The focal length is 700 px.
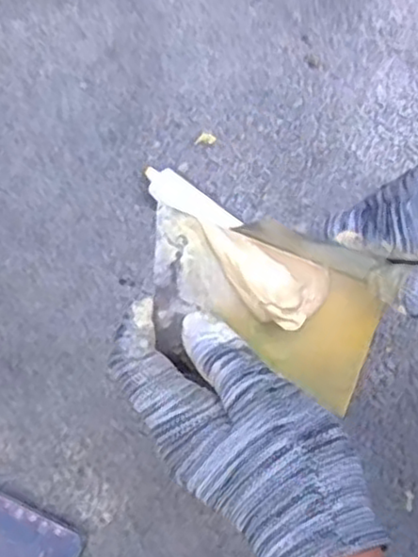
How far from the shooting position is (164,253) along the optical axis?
1.087 ft

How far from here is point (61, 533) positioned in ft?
2.26

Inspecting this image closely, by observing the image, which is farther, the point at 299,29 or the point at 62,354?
the point at 299,29

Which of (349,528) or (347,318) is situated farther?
(347,318)

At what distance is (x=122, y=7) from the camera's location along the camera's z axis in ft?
2.93

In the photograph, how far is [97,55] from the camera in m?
0.87

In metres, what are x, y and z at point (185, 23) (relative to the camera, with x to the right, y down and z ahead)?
(-0.029, -0.324, 0.878)

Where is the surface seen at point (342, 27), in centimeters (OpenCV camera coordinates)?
(16.7, -31.4, 85.2)

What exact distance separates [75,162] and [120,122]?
0.235 feet

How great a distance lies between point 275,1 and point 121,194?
1.058 feet

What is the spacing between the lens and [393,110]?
810mm

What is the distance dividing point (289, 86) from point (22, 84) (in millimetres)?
327

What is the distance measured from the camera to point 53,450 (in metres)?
0.72

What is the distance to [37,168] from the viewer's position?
0.83 m

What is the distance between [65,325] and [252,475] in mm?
489

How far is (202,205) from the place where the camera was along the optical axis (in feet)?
2.55

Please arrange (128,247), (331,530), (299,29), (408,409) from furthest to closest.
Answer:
(299,29)
(128,247)
(408,409)
(331,530)

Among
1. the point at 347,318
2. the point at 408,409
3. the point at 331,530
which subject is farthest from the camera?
the point at 408,409

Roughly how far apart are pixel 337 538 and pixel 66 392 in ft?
1.59

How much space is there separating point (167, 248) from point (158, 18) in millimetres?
635

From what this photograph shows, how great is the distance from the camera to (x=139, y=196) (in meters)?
0.81

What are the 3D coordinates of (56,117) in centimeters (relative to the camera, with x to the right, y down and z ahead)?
(-18.3, -19.4, 85.0)

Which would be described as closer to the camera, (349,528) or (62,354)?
(349,528)
